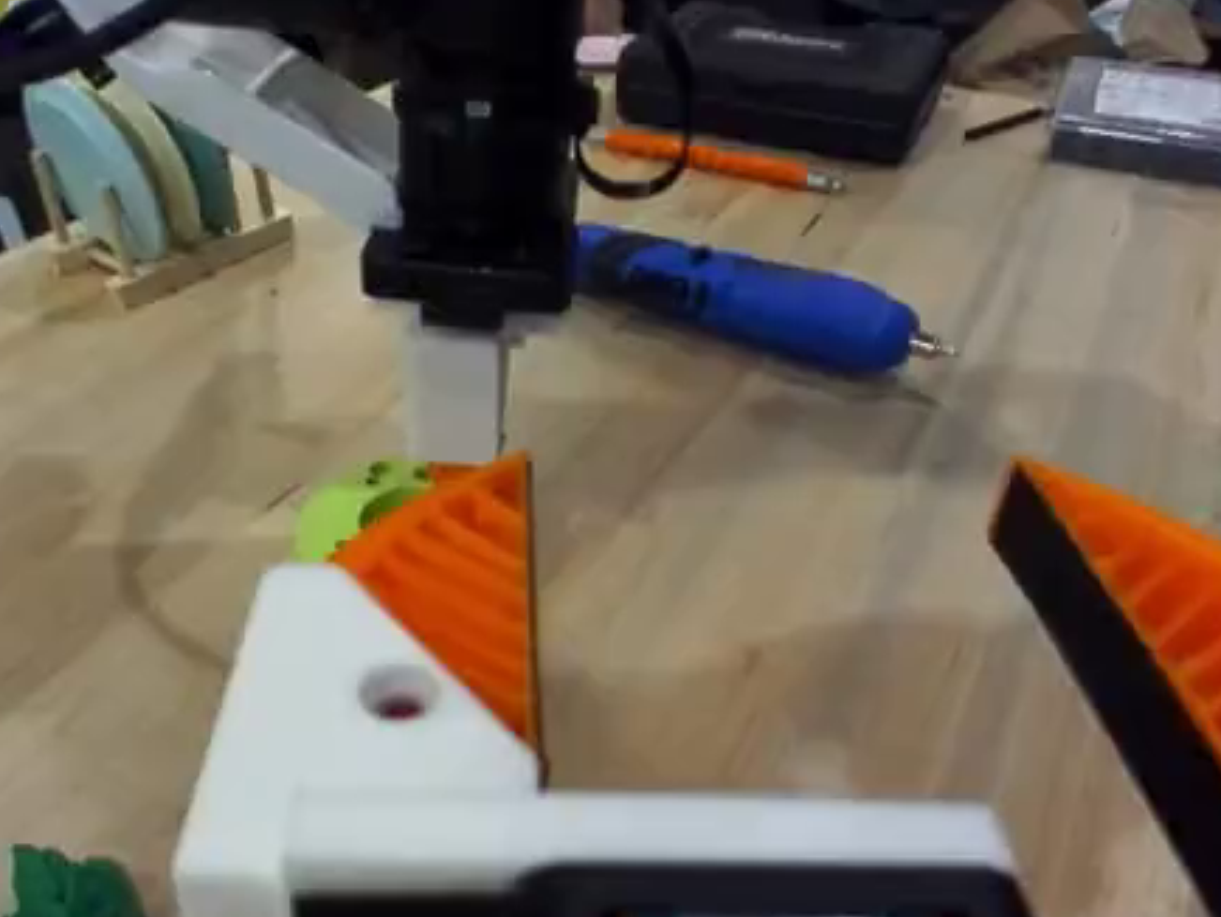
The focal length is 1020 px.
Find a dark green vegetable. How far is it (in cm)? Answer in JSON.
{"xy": [63, 890], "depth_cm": 27.6}
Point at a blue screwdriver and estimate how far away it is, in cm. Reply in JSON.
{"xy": [746, 299], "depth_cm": 52.7}
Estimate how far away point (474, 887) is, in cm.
10.0
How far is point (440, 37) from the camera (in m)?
0.285
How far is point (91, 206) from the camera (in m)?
0.596
